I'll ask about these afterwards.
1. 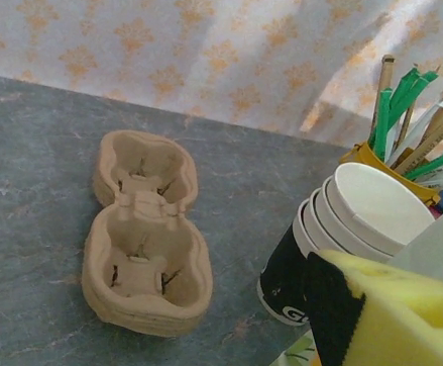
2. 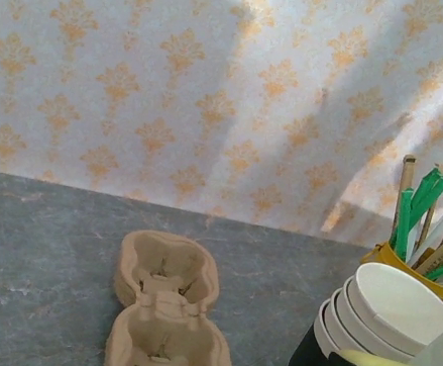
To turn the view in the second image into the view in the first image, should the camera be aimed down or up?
Down.

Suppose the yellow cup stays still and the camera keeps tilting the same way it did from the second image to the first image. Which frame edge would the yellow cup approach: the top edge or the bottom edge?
The top edge.

